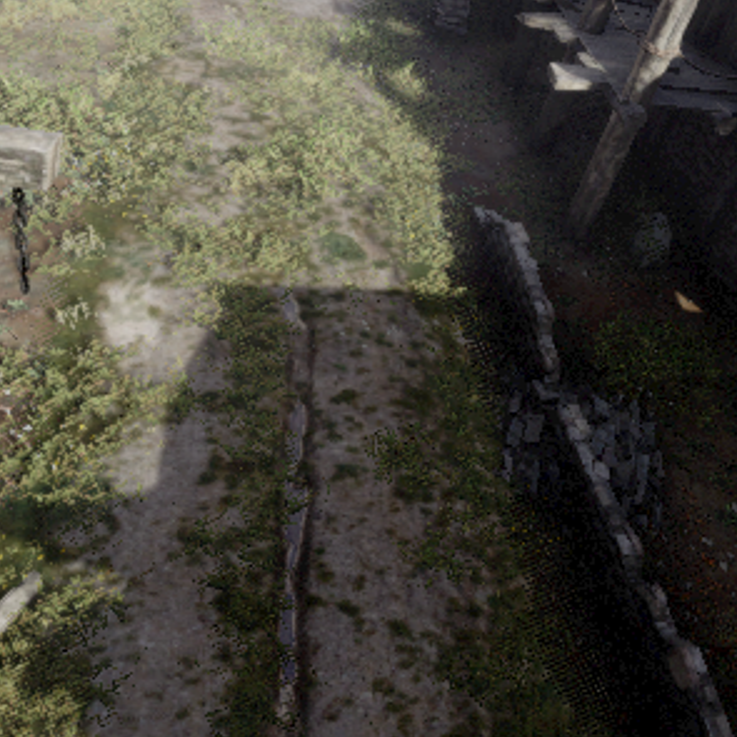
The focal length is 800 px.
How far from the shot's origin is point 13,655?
672 cm

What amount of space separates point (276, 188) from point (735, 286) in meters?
6.73

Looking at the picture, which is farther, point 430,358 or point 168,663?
point 430,358

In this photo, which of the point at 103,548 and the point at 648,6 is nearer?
the point at 103,548

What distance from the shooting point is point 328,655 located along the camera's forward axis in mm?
7046

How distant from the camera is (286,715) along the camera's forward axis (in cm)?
665

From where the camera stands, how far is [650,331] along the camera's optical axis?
9.70 m

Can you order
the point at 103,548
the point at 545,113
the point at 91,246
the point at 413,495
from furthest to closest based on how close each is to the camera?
the point at 545,113, the point at 91,246, the point at 413,495, the point at 103,548

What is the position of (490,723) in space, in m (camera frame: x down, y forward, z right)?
(2.78, 6.81, 1.03)

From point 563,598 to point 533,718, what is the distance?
1219mm

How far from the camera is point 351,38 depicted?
14.2 metres

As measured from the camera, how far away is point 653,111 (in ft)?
44.2

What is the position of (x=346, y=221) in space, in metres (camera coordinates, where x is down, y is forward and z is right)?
(-2.08, 10.95, -0.27)

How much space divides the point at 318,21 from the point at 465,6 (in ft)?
9.90

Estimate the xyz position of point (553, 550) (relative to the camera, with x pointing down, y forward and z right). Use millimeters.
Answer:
(1719, 7934, 1834)

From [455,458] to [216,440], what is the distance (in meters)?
2.44

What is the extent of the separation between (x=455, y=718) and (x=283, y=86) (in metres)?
9.92

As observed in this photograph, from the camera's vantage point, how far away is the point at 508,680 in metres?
7.09

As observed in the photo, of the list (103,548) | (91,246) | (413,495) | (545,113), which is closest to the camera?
(103,548)

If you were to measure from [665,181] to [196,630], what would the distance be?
10.2m

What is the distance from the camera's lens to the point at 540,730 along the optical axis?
6.81 m

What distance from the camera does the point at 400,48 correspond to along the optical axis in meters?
14.8

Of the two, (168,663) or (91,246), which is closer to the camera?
(168,663)
